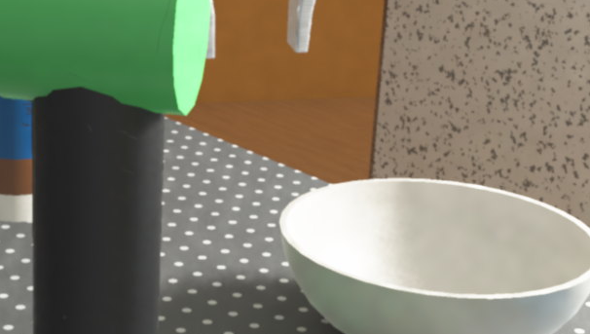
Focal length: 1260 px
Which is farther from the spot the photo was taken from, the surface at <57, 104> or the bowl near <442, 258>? the bowl near <442, 258>
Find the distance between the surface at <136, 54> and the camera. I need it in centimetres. 36.4 cm
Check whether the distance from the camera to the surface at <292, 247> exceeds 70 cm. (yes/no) no
